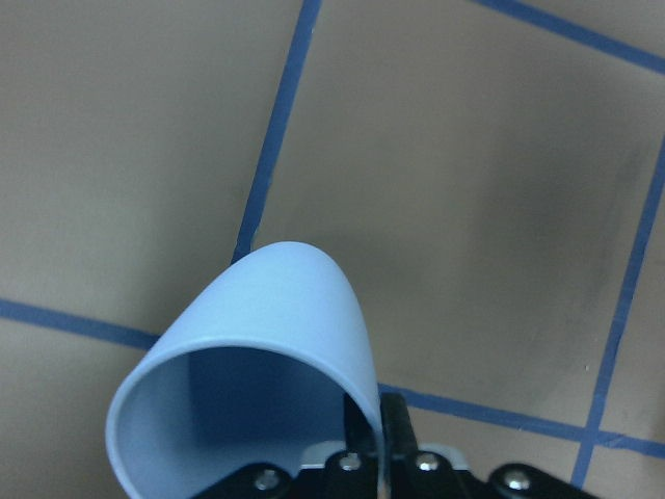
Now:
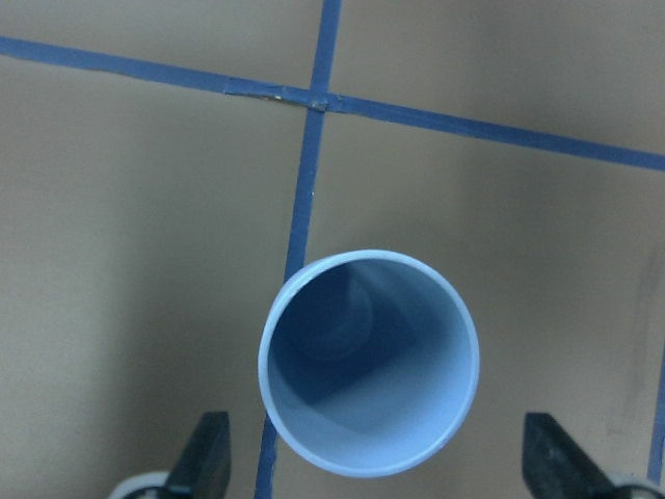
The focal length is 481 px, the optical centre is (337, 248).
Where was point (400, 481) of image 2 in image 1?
hidden
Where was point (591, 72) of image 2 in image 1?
out of view
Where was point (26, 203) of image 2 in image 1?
out of view
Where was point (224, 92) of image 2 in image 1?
out of view
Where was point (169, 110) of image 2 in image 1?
out of view
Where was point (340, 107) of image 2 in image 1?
out of view
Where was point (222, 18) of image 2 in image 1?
out of view
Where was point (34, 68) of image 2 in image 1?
out of view
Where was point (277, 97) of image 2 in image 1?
out of view
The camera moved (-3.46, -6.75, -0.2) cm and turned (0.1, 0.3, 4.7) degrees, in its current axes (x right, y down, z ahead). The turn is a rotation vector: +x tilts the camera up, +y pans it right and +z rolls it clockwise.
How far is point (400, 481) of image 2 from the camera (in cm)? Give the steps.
Same point in image 1: hidden, so can't triangulate
Depth ≈ 29.0 cm
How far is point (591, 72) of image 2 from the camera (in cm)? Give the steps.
Same point in image 1: out of view, so can't triangulate
Depth ≈ 30.5 cm
